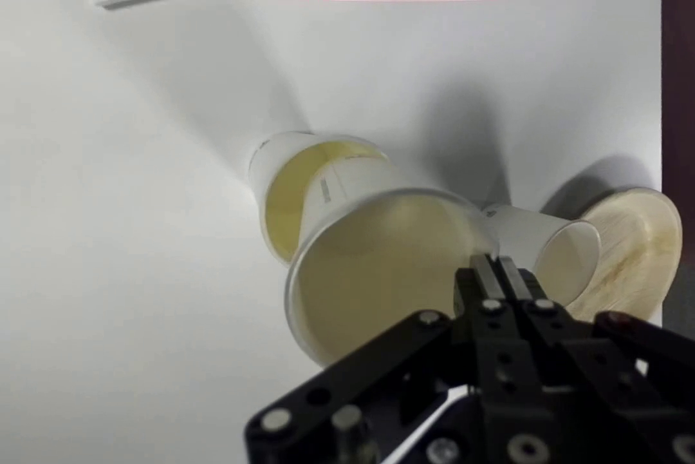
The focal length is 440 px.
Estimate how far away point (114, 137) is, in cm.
24.3
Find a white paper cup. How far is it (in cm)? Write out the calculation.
Location: (528, 234)
Opposite edges: (508, 205), (591, 279)
Size in the image = sqrt((591 - 508)^2 + (279 - 205)^2) = 111 px
True size ≈ 9.2 cm
Depth = focal length * true size / size in the image = 440 * 9.2 / 111 = 36.5 cm
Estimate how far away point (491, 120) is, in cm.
37.3
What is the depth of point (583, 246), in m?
0.356
